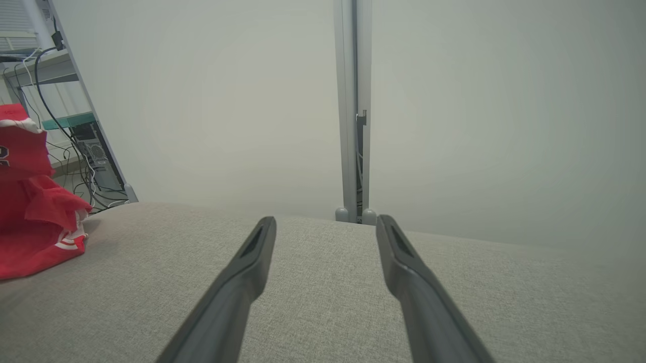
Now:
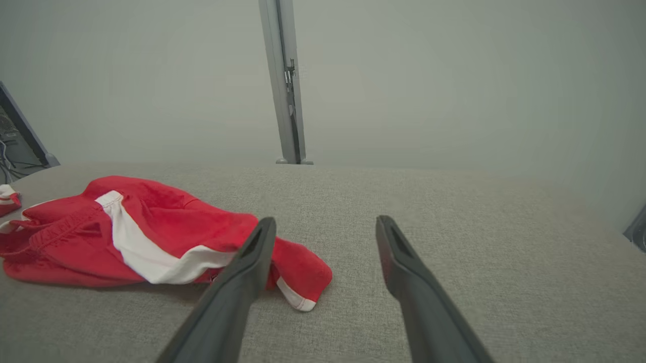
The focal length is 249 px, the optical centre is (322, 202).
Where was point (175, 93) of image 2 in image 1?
[245, 139]
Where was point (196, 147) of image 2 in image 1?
[257, 190]
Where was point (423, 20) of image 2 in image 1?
[523, 70]
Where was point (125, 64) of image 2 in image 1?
[203, 111]
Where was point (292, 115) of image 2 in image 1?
[359, 164]
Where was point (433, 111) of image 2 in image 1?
[530, 170]
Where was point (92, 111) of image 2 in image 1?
[169, 150]
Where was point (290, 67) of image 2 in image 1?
[362, 117]
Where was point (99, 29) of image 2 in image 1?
[185, 79]
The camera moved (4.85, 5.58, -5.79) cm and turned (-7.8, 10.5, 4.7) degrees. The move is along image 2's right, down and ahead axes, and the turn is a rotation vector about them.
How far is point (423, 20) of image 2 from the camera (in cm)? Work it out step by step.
Match in image 1: (523, 70)
Lens distortion: too large to triangulate
Depth ≈ 51.1 cm
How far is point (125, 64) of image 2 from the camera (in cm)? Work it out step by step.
Match in image 1: (203, 111)
Lens distortion: small
With the camera's turn undone = (203, 111) rotated by (7.8, -10.5, -4.7) degrees = (120, 70)
Shift in y = 70 - 64 = 6 px, too small to triangulate
Depth ≈ 67.4 cm
